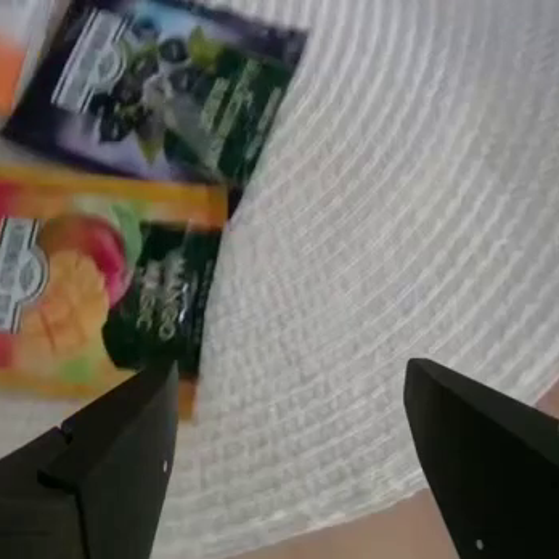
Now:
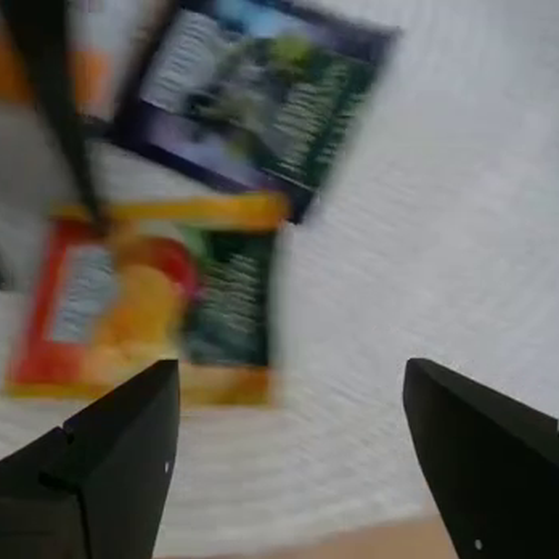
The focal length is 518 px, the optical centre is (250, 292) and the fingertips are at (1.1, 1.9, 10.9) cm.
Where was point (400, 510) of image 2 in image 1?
[326, 521]
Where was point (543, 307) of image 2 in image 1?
[464, 314]
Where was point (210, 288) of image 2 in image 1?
[142, 282]
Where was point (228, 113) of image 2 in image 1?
[143, 110]
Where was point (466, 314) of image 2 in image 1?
[391, 321]
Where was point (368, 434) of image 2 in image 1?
[293, 444]
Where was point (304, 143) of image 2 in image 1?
[223, 140]
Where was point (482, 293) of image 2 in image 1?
[406, 299]
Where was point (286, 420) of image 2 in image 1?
[213, 431]
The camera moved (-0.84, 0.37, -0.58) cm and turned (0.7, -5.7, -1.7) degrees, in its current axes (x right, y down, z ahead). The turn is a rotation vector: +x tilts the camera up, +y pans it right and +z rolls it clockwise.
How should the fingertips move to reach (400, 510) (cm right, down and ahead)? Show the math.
Match in image 1: (326, 521)
Lens distortion: small
Without the rotation = (326, 521) rotated by (-0.7, 5.7, 1.7) degrees = (373, 536)
Parallax in x = 373 − 400 = -27 px
Pixels from centre = 373 − 250 = 123 px
Depth = (focal length × move right − pixels from centre × move ahead) / parallax = (518 × (-0.84) − 123 × (-0.58)) / (-27) = (-435.12 − (-71.34)) / (-27) = -363.78 / (-27) = 13.5 cm
Right of the camera = (x − centre x) × depth / focal length = (400 − 250) × 13.5 / 518 = 3.9 cm
Down from the camera = (y − centre y) × depth / focal length = (510 − 292) × 13.5 / 518 = 5.7 cm
From the fingertips = (right, down, depth) − fingertips = (3.9, 5.7, 13.5) − (1.1, 1.9, 10.9) = (2.8, 3.8, 2.6) cm
Would the fingertips close on that exact spot? no
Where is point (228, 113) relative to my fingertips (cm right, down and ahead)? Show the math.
Match in image 1: (143, 110)
Lens distortion: small
Without the rotation = (143, 110) rotated by (-0.7, 5.7, 1.7) degrees = (201, 117)
Parallax in x = 201 − 228 = -27 px
Pixels from centre = 201 − 250 = -49 px
Depth = (focal length × move right − pixels from centre × move ahead) / parallax = (518 × (-0.84) − (-49) × (-0.58)) / (-27) = (-435.12 − 28.42) / (-27) = -463.54 / (-27) = 17.2 cm
Right of the camera = (x − centre x) × depth / focal length = (228 − 250) × 17.2 / 518 = -0.7 cm
Down from the camera = (y − centre y) × depth / focal length = (113 − 292) × 17.2 / 518 = -5.9 cm
From the fingertips = (right, down, depth) − fingertips = (-0.7, -5.9, 17.2) − (1.1, 1.9, 10.9) = (-1.8, -7.8, 6.3) cm
Would the fingertips close on that exact spot? no
